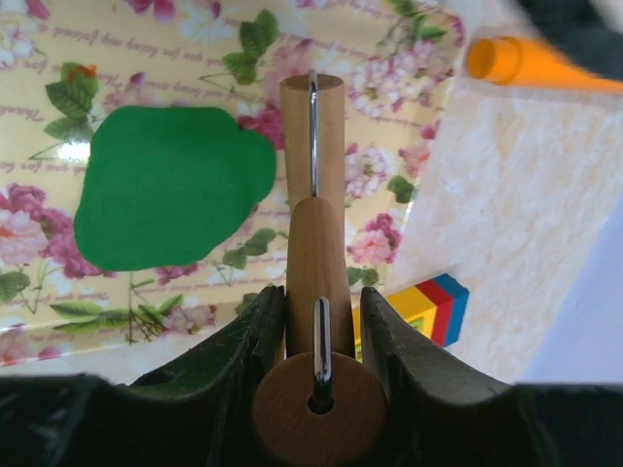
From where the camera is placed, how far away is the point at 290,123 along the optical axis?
0.20m

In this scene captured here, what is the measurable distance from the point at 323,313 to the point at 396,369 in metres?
0.03

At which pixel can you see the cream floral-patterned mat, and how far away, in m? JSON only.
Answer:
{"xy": [9, 244], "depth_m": 0.206}

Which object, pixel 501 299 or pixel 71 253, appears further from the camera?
pixel 501 299

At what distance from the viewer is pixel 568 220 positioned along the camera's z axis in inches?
17.92

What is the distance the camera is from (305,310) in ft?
0.43

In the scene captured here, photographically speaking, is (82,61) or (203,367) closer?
(203,367)

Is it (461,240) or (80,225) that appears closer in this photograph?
(80,225)

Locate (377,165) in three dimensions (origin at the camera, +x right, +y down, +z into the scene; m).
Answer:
(0.045, -0.046, 0.285)

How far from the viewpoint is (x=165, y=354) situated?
283 millimetres

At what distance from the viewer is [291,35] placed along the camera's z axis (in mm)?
216

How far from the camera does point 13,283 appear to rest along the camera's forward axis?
0.22 meters

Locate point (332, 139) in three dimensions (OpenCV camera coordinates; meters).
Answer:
(0.010, -0.044, 0.198)

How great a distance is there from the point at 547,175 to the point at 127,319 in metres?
0.38

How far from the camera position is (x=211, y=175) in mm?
231

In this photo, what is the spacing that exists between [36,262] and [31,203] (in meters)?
0.03

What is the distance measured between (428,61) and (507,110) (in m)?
0.10

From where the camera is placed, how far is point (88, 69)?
0.604 feet
